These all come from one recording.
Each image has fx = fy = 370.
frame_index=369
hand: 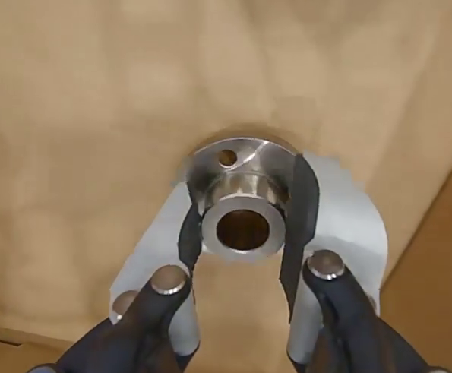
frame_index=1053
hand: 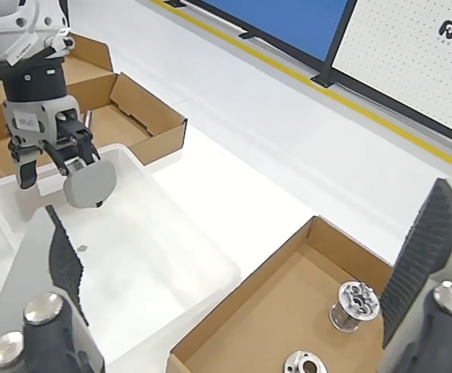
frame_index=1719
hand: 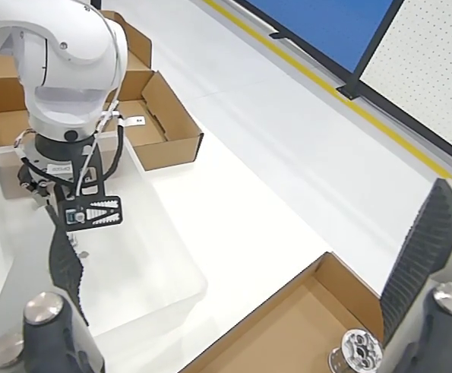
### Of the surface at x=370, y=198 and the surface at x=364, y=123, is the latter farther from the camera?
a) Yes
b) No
a)

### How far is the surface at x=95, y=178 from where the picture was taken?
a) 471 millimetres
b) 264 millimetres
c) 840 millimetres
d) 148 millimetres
a)

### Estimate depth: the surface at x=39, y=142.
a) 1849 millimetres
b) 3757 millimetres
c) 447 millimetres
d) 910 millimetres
c)

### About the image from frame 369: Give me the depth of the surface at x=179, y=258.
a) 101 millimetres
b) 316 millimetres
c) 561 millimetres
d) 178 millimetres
a)

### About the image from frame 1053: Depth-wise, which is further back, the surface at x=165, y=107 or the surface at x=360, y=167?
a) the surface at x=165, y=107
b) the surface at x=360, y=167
b)

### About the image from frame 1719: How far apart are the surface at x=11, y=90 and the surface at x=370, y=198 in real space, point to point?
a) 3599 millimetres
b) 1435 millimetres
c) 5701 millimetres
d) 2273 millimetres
b)

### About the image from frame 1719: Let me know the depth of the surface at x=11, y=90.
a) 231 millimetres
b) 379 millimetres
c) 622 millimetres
c)

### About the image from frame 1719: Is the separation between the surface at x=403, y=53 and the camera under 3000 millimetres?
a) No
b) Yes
b)

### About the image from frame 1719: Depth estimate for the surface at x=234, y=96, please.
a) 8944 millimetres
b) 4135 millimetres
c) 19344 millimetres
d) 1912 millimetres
d)

